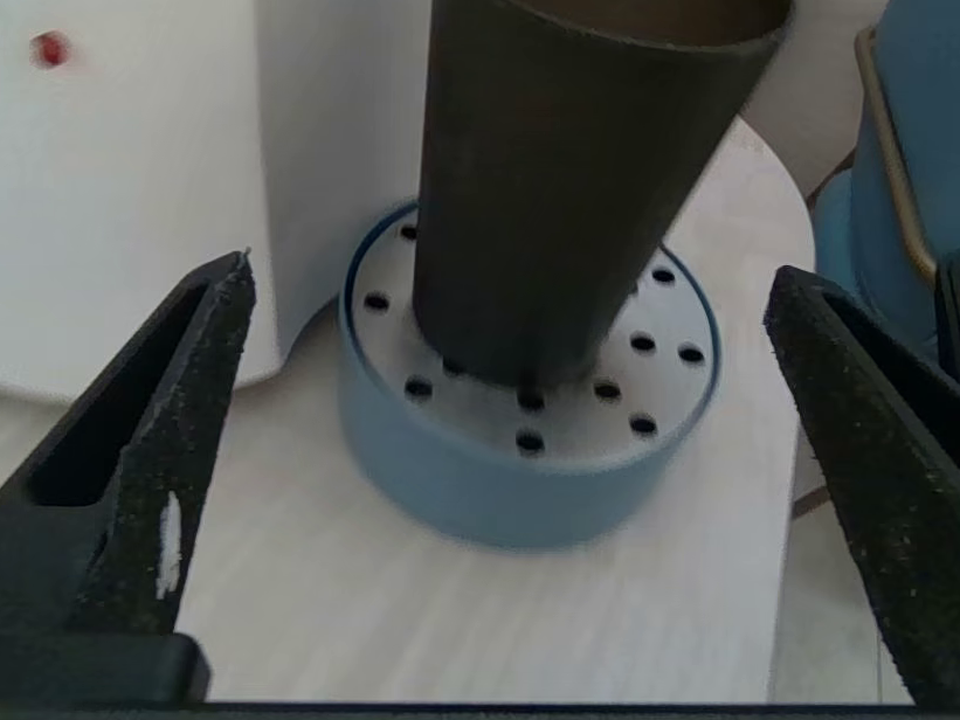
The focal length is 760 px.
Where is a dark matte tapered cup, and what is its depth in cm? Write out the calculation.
Position in the image: (609, 11)
Endpoints: (424, 127), (716, 147)
Size in the image = √((716 - 424)² + (147 - 127)²) = 293 px
Physical size ≈ 7.1 cm
Distance = focal length · physical size / size in the image = 760 · 7.1 / 293 = 18.4 cm
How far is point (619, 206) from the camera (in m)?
0.181
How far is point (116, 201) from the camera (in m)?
0.197
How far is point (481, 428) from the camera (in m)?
0.227
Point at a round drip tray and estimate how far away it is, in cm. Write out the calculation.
Position in the image: (520, 466)
Endpoints: (344, 356), (698, 417)
Size in the image = √((698 - 344)² + (417 - 356)²) = 359 px
Physical size ≈ 11.4 cm
Distance = focal length · physical size / size in the image = 760 · 11.4 / 359 = 24.1 cm
